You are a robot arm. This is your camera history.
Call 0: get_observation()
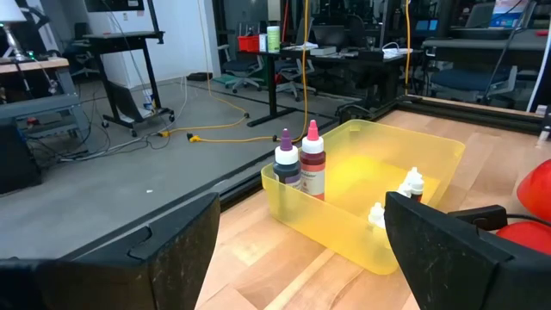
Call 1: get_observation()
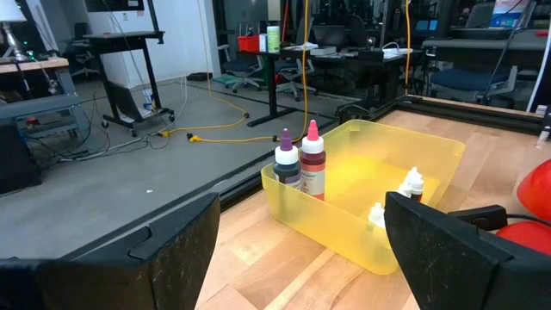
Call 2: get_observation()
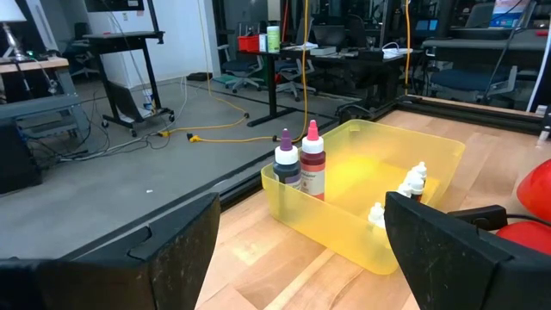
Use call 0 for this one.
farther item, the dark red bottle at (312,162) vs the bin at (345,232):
dark red bottle
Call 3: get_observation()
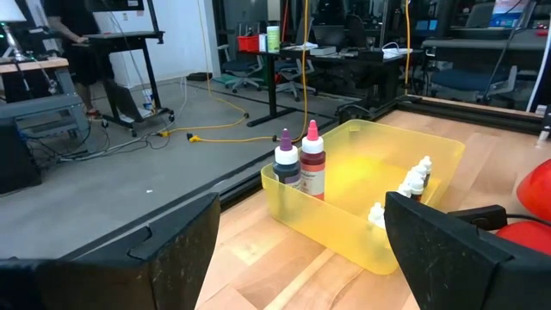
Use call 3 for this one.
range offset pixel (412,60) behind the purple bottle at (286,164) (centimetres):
191
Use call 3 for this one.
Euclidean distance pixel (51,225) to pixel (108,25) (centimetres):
266
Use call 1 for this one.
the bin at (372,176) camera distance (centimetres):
46
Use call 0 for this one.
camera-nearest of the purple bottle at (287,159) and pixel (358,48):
purple bottle at (287,159)
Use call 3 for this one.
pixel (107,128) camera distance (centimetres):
318
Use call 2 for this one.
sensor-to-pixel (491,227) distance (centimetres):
32
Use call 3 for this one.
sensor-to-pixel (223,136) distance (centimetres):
289
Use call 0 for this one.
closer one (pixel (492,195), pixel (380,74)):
pixel (492,195)
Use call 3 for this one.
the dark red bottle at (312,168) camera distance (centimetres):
36
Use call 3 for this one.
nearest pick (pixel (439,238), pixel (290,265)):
pixel (439,238)
